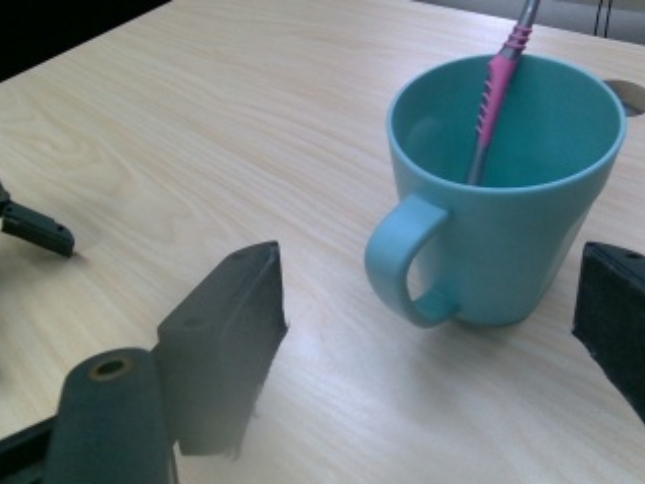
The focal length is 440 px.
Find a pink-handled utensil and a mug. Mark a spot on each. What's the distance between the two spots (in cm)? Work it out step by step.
Pink-handled utensil: at (498, 85), depth ≈ 18.3 cm
Mug: at (502, 192), depth ≈ 13.6 cm
Gap across the image ≈ 5.1 cm
Depth gap = 18.3 - 13.6 = 4.7 cm
Straight-line distance = √(gap across the image² + depth gap²) = √(5.1² + 4.7²) = 6.9 cm
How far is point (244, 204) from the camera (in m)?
0.298
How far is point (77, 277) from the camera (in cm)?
27.3
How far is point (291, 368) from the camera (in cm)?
21.6
